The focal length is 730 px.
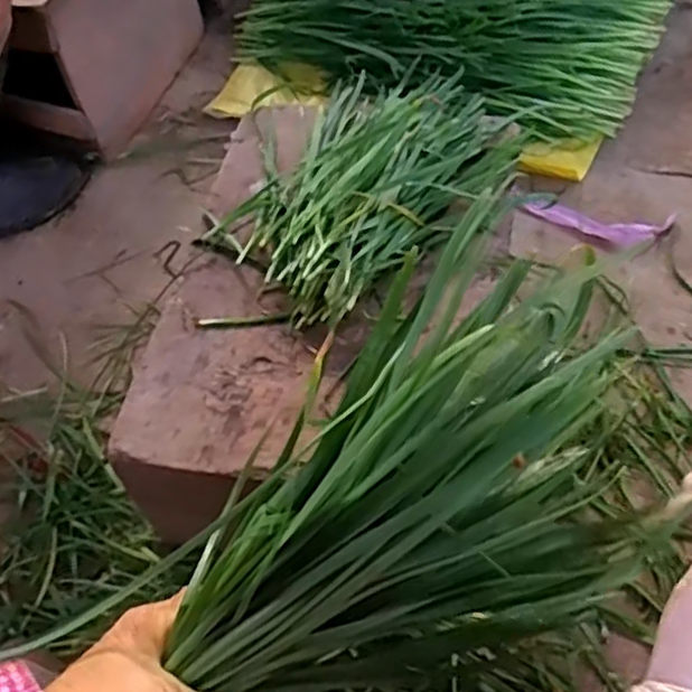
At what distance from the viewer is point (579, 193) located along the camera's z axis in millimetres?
973

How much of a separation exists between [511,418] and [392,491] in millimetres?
61

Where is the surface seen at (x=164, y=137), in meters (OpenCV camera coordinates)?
(-0.273, -0.314, 1.099)

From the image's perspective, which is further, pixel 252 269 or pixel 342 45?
pixel 342 45

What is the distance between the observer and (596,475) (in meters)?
0.743

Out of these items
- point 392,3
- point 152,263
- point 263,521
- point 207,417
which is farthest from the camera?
point 392,3

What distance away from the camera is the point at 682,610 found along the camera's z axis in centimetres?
30.3

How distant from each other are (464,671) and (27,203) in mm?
804

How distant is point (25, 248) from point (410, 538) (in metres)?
0.836

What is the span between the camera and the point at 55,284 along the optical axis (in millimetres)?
943

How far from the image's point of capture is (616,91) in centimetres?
100.8

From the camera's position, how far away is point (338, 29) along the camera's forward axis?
1119 mm

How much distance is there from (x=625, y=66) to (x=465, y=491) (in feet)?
2.917

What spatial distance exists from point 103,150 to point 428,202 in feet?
1.946

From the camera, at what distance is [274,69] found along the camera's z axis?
117.7 cm

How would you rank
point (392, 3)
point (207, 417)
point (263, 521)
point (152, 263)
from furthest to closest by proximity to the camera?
point (392, 3)
point (152, 263)
point (207, 417)
point (263, 521)

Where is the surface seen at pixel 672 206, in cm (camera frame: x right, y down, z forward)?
(42.5, -18.2, 95.3)

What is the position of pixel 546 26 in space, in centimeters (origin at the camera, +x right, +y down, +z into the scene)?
(28.7, -45.6, 104.4)

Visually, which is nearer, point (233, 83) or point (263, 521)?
point (263, 521)

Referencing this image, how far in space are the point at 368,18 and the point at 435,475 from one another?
0.943 m

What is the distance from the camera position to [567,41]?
103.3 cm

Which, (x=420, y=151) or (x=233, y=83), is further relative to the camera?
(x=233, y=83)

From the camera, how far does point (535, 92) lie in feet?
3.357
